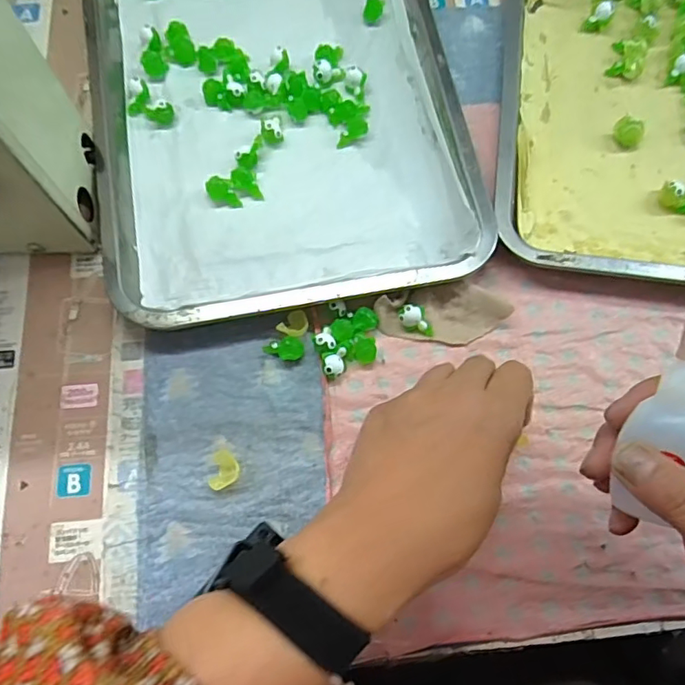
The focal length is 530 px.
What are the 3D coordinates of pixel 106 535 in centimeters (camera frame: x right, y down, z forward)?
(-14.3, 12.0, 32.4)

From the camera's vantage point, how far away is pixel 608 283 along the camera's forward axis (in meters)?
0.378

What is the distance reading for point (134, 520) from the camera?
0.326 m

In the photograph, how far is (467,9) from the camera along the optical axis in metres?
0.482

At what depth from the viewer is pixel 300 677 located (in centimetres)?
19.0

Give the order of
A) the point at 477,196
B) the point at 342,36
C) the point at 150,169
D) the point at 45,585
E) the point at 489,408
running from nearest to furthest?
the point at 489,408 < the point at 45,585 < the point at 477,196 < the point at 150,169 < the point at 342,36

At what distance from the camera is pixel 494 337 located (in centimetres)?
36.6

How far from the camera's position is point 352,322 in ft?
1.184

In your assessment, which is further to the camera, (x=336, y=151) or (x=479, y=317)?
(x=336, y=151)

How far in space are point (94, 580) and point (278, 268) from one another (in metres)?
0.231

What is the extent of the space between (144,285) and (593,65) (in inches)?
15.56

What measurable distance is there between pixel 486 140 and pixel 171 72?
25.0cm

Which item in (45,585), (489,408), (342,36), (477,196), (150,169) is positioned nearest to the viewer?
(489,408)

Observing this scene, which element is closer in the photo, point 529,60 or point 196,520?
point 196,520

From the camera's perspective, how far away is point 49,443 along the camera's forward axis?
0.349m

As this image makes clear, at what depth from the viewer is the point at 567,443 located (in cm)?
33.4

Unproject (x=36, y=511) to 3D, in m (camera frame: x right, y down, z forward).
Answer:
(-0.188, 0.107, 0.333)

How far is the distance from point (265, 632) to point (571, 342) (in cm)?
27.9

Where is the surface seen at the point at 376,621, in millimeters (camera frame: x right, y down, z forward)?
(14, 116, 204)

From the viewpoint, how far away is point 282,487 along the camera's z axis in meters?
0.330

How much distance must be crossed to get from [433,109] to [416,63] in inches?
1.85

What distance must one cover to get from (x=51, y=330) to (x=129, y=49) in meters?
0.241

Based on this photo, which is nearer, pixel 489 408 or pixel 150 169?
pixel 489 408
